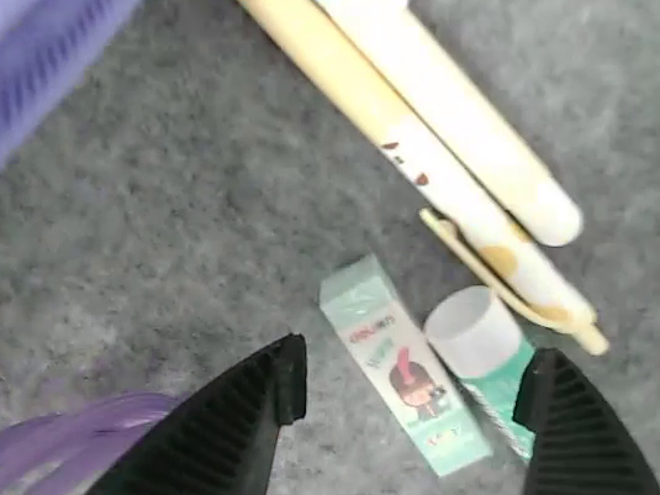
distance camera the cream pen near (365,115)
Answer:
About 11.8 cm from the camera.
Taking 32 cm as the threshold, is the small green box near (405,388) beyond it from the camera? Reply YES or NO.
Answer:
NO.
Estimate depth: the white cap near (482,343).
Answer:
Roughly 12.9 cm.
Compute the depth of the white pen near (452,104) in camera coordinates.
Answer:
It's 11.6 cm away.
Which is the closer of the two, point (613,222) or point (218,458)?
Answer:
Point (218,458) is nearer the lens.
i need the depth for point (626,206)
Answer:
13.5 cm, roughly.
